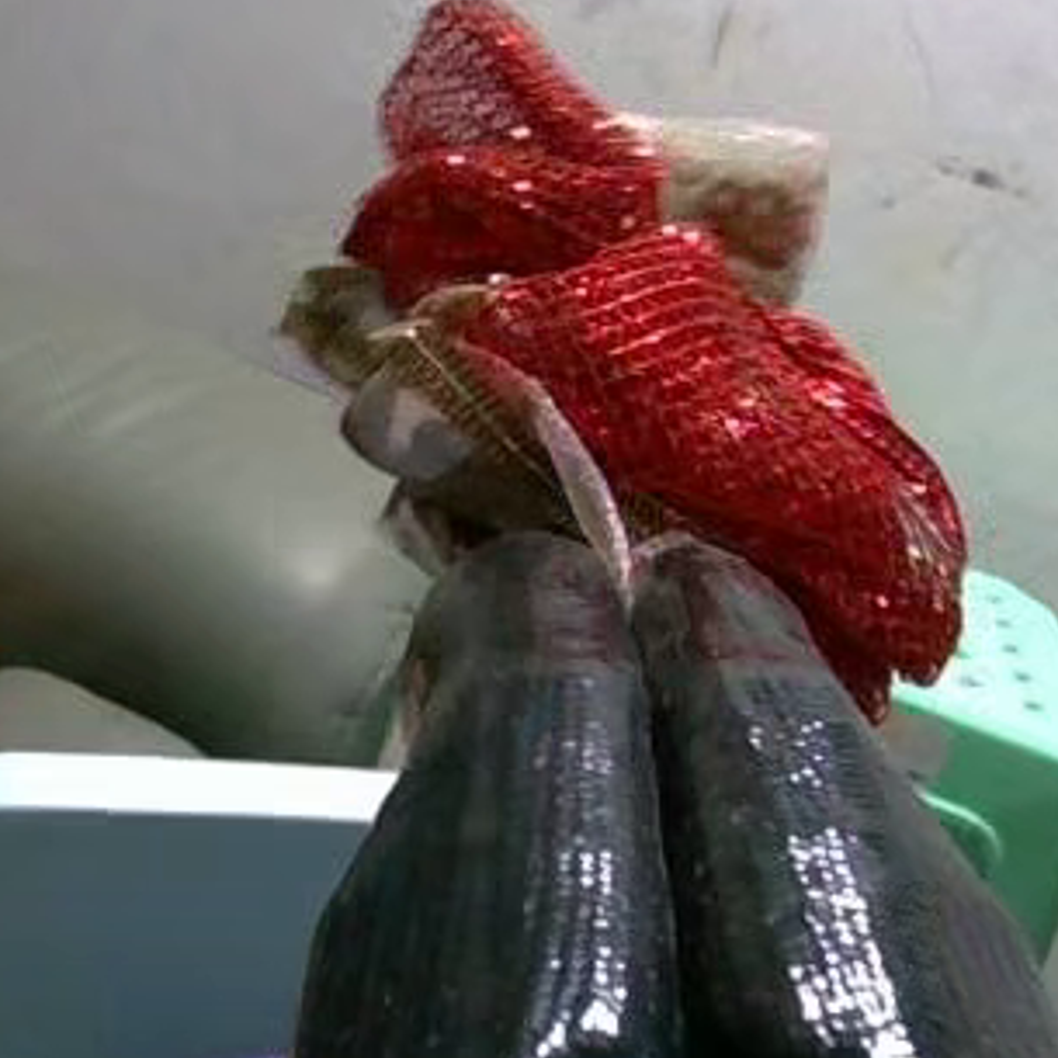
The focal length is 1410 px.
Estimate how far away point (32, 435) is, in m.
0.820
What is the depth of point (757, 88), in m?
1.053
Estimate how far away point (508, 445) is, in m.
0.108
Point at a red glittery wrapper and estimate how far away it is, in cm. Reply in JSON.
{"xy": [723, 407], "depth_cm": 10.9}
